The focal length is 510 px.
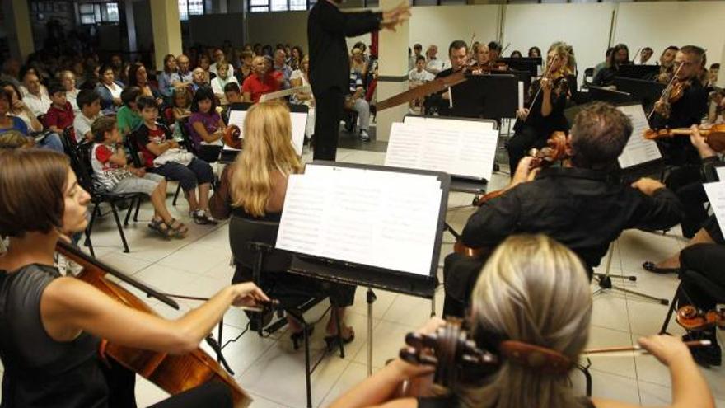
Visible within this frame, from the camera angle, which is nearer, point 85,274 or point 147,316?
point 147,316

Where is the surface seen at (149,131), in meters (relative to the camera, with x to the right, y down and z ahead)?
(-1.87, -0.64, 4.43)

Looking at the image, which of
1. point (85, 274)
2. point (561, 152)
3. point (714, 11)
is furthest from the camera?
point (714, 11)

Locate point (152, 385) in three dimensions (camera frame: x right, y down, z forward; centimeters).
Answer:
(-99, 86, 239)

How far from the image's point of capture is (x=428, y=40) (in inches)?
488

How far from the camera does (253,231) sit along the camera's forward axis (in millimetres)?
2275

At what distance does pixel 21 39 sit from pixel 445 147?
36.4 feet

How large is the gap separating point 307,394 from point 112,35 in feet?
58.6

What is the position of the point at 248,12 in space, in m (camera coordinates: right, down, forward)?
(-3.54, -5.94, 15.72)

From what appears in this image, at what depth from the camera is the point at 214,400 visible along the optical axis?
157 cm

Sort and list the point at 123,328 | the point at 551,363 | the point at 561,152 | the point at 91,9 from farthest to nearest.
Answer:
the point at 91,9 > the point at 561,152 > the point at 123,328 > the point at 551,363

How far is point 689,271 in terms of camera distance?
2.41 metres

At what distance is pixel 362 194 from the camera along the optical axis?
198cm

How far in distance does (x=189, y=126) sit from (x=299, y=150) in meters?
1.58

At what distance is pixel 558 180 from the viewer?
1915 millimetres

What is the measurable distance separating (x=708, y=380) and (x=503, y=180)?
316 centimetres

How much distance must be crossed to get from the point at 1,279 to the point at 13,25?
1174 centimetres

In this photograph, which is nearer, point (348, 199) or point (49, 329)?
point (49, 329)

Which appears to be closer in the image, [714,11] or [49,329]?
[49,329]

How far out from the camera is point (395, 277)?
1950 millimetres

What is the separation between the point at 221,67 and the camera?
7.46 metres

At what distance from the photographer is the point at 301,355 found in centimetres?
261

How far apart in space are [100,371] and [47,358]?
210 millimetres
